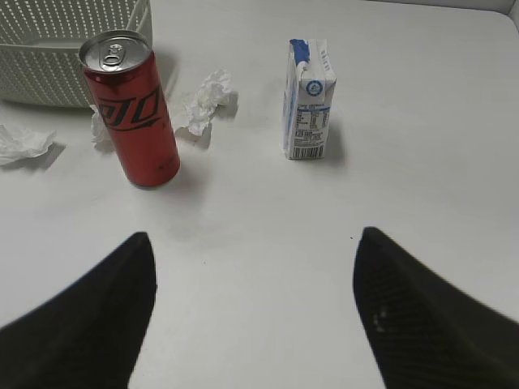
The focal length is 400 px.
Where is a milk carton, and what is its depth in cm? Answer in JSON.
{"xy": [310, 76], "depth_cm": 34.3}
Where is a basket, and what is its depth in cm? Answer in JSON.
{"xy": [44, 32], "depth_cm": 54.4}
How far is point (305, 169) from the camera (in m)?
0.41
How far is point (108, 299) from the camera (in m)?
0.09
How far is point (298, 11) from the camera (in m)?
0.60
